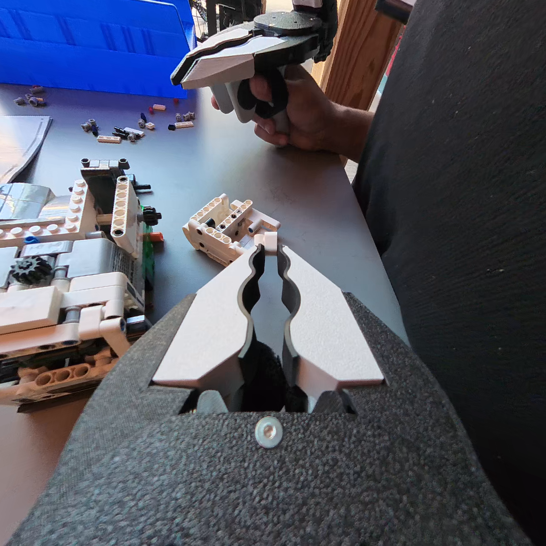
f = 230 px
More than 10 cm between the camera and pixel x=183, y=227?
Yes
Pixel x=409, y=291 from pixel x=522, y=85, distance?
About 13.4 cm
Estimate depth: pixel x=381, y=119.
About 21.9 cm
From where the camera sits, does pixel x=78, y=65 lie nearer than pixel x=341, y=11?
Yes
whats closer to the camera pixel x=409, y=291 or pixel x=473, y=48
Pixel x=473, y=48
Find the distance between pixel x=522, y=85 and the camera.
About 10.6 cm
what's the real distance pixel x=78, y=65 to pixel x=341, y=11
About 61.2 cm
